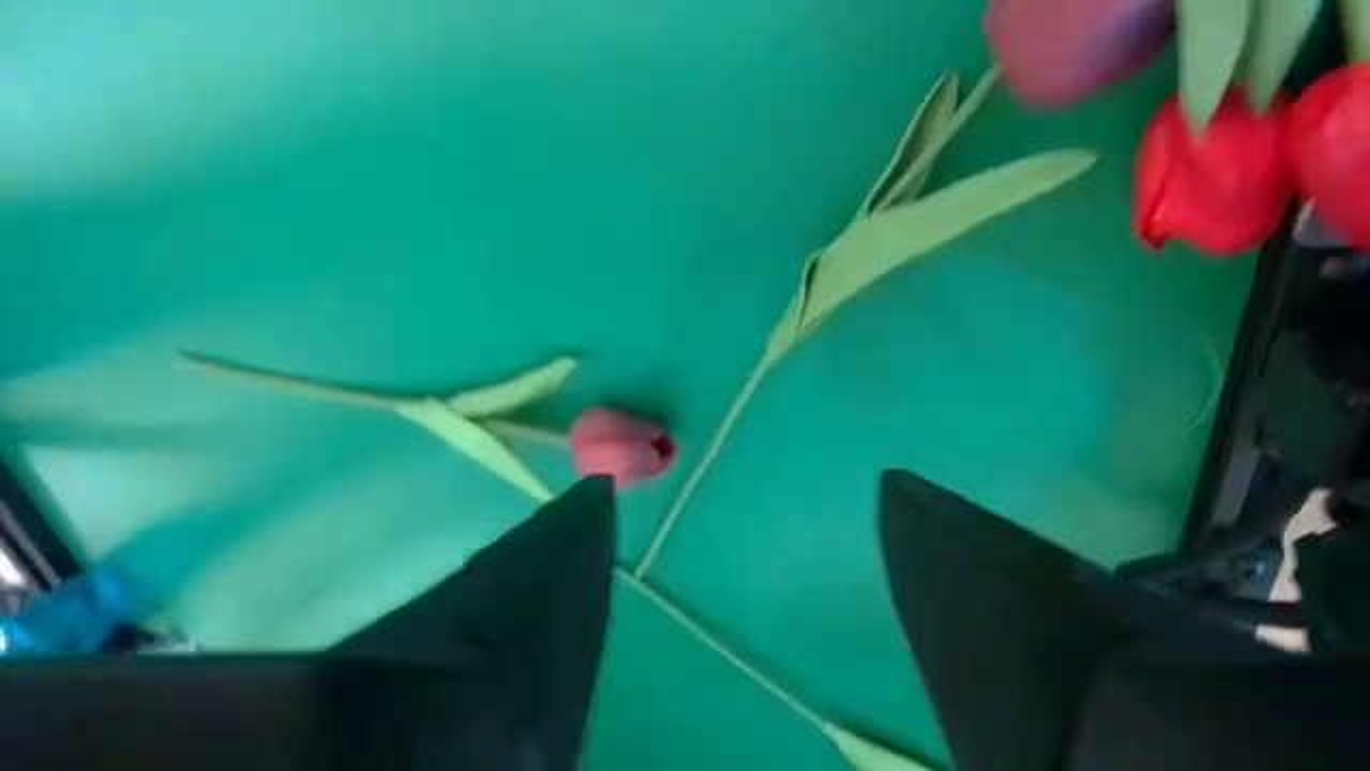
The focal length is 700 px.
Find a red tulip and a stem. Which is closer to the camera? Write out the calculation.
Red tulip: at (1214, 178), depth ≈ 17.6 cm
Stem: at (767, 360), depth ≈ 28.1 cm
Depths: 17.6 < 28.1
Closer: red tulip
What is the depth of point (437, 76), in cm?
27.1
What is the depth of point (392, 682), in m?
0.042
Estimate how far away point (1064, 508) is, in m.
0.265
